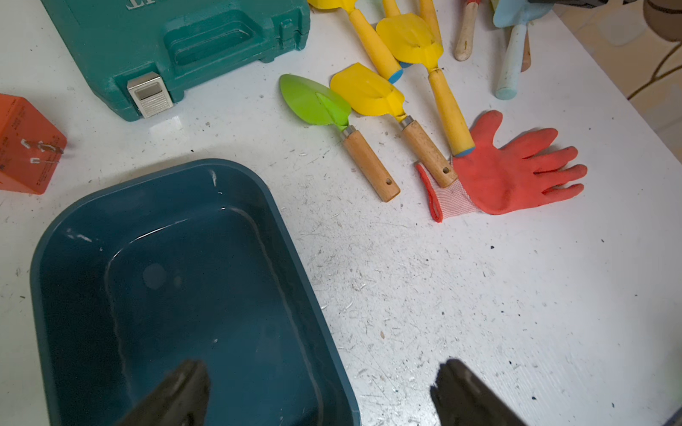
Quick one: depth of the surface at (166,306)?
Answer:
Close to 23.7 centimetres.
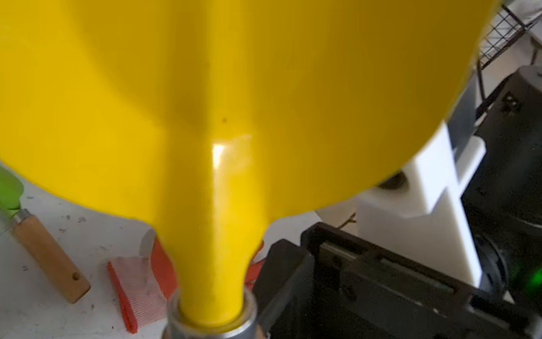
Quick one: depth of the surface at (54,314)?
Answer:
Close to 32.3 centimetres.
